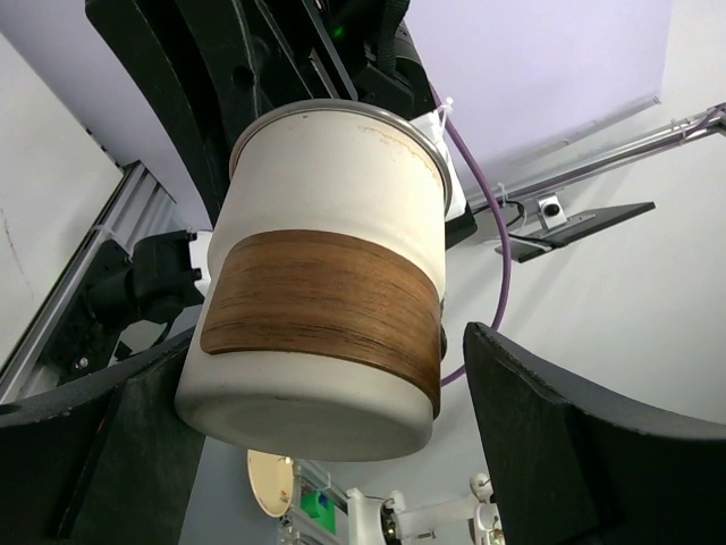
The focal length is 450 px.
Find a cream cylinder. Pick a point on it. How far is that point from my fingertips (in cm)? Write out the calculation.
Where the fingertips would meet: at (343, 328), depth ≈ 14.9 cm
Cream cylinder: at (311, 363), depth ≈ 8.9 cm
Ahead = object depth − fingertip depth = 8.9 − 14.9 = -6.0 cm
Right of the fingertips ≈ -0.4 cm
Down from the fingertips ≈ 0.0 cm
Distance = √(ahead² + right² + down²) = √((-6.0)² + (-0.4)² + 0.0²) = 6.0 cm
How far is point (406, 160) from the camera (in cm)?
12.5
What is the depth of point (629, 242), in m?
1.062
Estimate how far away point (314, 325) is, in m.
0.092
